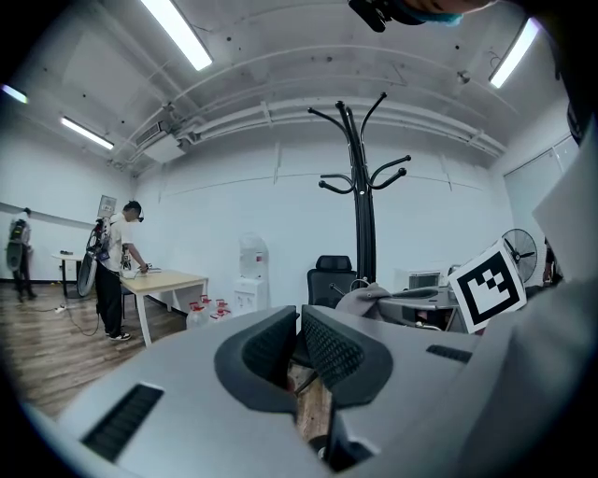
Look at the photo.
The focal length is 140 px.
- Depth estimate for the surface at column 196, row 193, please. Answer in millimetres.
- 2071 mm
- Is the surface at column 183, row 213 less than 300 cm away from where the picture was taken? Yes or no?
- yes
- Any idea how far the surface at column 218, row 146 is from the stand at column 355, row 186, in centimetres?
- 283.8 cm
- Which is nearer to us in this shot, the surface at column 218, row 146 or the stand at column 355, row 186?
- the stand at column 355, row 186
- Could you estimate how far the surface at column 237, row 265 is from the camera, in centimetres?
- 177.3 cm
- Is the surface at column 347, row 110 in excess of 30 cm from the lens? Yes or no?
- yes
